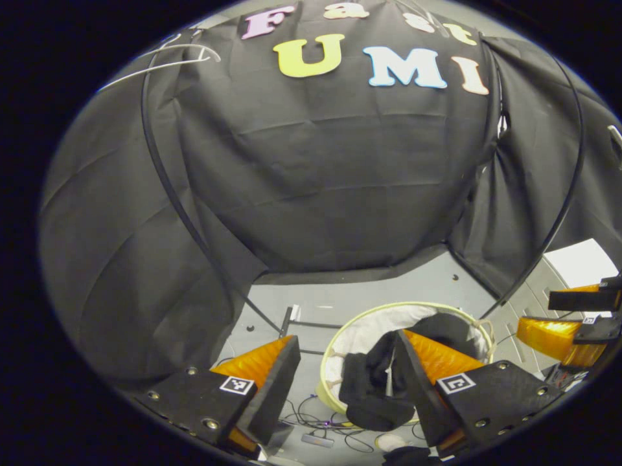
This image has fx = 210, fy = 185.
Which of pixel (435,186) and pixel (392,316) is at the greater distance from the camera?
Pixel (435,186), by depth.
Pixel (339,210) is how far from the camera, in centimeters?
101.0 cm.
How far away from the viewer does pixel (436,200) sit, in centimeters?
Somewhere near 96.4 cm.
